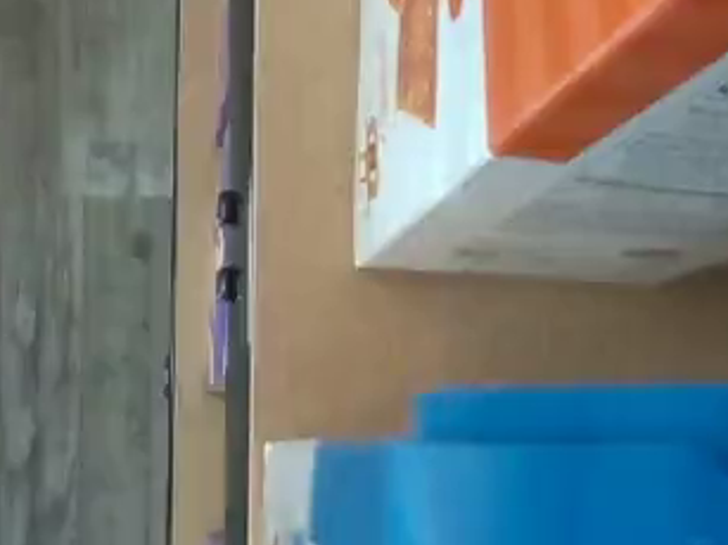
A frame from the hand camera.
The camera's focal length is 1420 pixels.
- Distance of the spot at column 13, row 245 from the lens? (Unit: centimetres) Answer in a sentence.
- The range from the camera to the spot at column 13, row 245 is 103.1 centimetres.
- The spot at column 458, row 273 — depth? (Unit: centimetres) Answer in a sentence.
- The distance from the camera to the spot at column 458, row 273 is 32.8 centimetres.
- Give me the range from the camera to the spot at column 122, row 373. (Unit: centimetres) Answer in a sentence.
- The range from the camera to the spot at column 122, row 373 is 103.1 centimetres.
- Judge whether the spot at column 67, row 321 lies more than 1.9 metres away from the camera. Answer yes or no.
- no
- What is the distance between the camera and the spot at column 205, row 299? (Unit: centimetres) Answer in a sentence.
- The z-distance from the camera to the spot at column 205, row 299 is 96.9 centimetres.
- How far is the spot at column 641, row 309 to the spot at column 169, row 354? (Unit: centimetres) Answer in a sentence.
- The segment joining the spot at column 641, row 309 and the spot at column 169, row 354 has a length of 73.0 centimetres.
